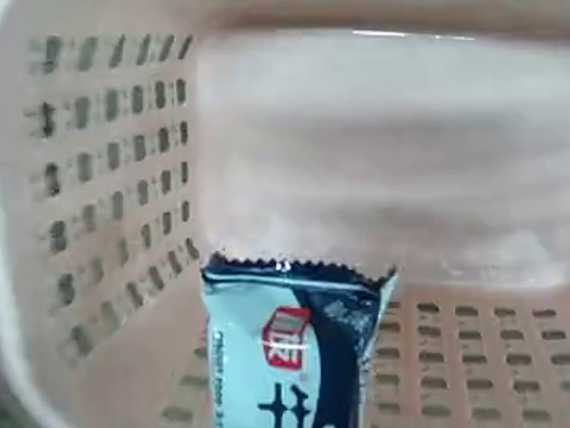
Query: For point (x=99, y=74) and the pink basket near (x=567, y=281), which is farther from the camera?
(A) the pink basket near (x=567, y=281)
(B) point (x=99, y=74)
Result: (A)
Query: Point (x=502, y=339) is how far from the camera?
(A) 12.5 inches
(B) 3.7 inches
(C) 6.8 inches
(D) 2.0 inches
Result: (A)
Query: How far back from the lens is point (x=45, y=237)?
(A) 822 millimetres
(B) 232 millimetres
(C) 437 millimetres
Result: (B)
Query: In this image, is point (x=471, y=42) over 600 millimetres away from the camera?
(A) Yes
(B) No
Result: (B)
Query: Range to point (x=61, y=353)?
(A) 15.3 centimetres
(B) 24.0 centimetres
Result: (B)
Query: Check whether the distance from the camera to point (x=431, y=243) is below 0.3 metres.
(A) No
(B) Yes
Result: (A)
